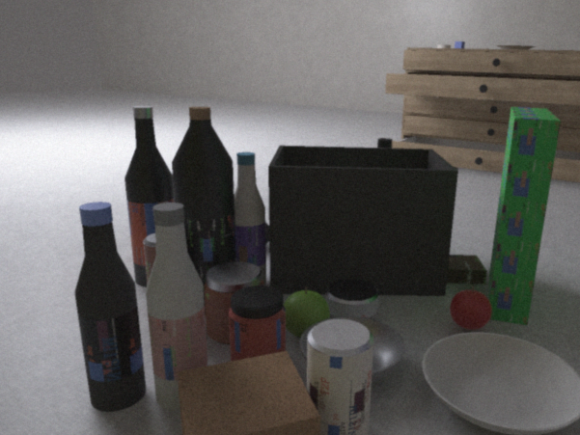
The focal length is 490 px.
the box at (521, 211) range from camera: 0.681m.
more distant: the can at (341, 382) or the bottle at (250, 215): The bottle.
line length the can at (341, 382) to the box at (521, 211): 0.393m.
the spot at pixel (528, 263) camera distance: 0.698m.
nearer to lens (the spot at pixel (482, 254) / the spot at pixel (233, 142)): The spot at pixel (482, 254).
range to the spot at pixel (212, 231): 0.736m.
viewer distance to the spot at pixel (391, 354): 0.635m.
